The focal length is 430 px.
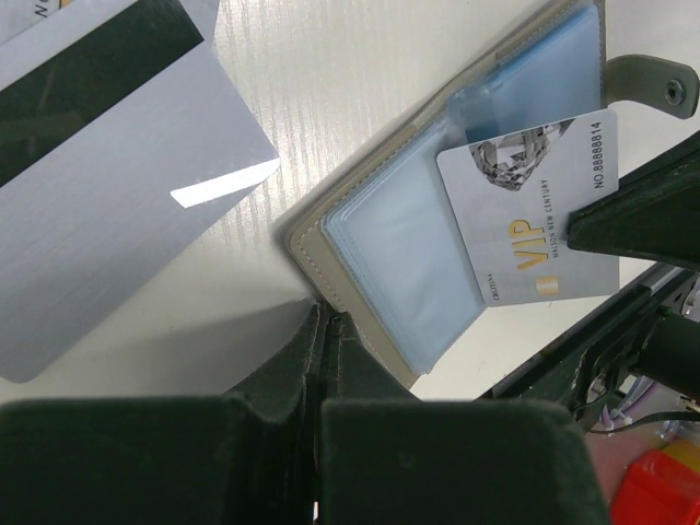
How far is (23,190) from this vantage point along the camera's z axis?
9.0 cm

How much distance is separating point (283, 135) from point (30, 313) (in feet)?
0.25

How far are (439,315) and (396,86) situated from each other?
9.0cm

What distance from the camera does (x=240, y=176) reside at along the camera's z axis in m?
0.12

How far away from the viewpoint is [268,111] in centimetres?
11.6

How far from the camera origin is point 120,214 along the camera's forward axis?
0.10m

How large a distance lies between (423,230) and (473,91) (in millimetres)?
50

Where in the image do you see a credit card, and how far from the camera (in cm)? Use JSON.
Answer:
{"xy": [546, 218], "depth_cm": 15.5}

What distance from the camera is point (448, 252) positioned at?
0.17m

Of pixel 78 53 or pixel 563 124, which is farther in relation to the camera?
pixel 563 124

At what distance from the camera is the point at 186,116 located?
103 millimetres

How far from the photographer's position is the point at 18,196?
0.09 metres

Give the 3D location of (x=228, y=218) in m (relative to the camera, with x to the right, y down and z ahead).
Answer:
(-0.035, -0.014, 0.120)

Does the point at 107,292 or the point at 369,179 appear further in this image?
the point at 369,179

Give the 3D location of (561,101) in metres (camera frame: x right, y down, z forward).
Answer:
(0.080, -0.064, 0.163)

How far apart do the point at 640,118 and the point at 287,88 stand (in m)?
0.23

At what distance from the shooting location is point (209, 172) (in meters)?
0.11

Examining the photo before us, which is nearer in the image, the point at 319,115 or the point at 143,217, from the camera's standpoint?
the point at 143,217
